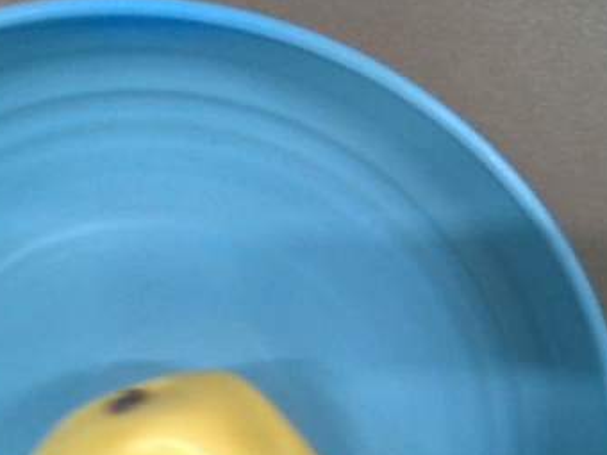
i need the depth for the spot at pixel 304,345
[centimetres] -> approx. 15.2 centimetres
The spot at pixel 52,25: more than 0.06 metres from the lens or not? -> yes
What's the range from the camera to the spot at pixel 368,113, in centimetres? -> approx. 13.8 centimetres
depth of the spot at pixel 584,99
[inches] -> approx. 6.2 inches
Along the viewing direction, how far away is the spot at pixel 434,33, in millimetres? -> approx. 152 millimetres
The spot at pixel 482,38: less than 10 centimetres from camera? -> no
